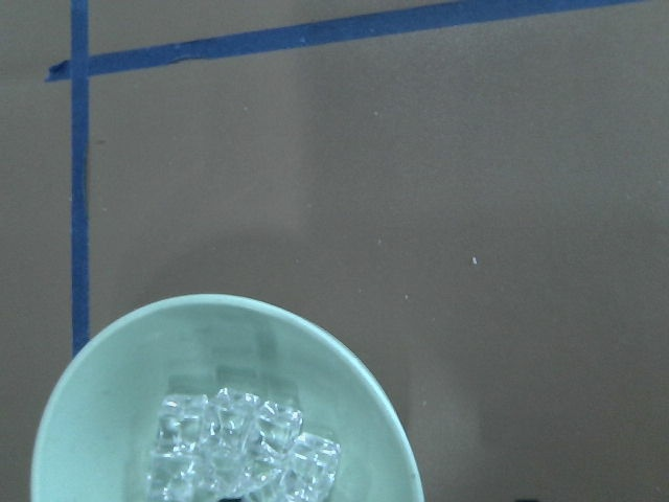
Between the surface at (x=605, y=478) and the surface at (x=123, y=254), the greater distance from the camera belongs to the surface at (x=123, y=254).
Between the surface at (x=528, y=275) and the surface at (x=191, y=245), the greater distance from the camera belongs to the surface at (x=191, y=245).
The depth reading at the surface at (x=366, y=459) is 19.1 centimeters.
